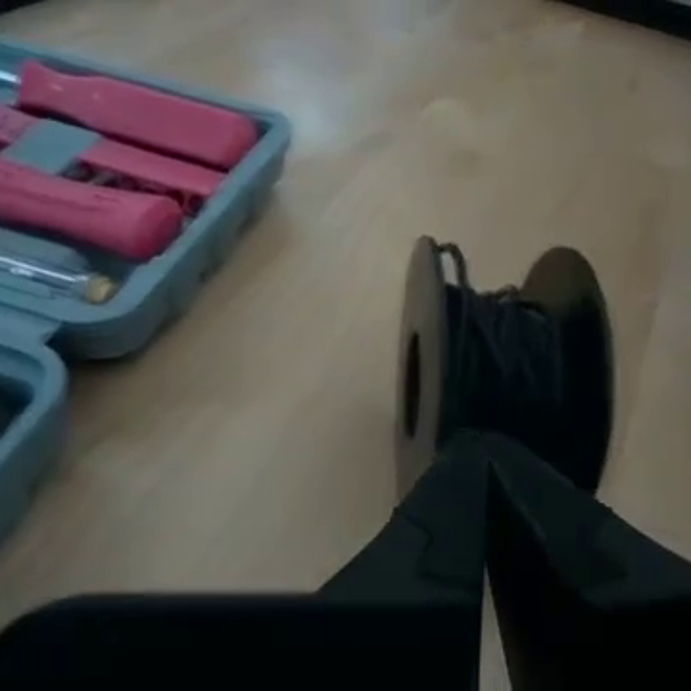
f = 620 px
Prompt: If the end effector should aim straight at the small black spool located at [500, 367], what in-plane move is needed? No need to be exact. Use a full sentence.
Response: Aligning the claw with the small black spool located at [500, 367] in the gripper's frame takes 4 millimeters to the right and 12 millimeters up.

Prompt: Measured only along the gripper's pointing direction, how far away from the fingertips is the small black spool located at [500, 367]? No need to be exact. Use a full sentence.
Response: Looking down the gripper's axis, the fingertips are behind the small black spool located at [500, 367] by 15 millimeters.

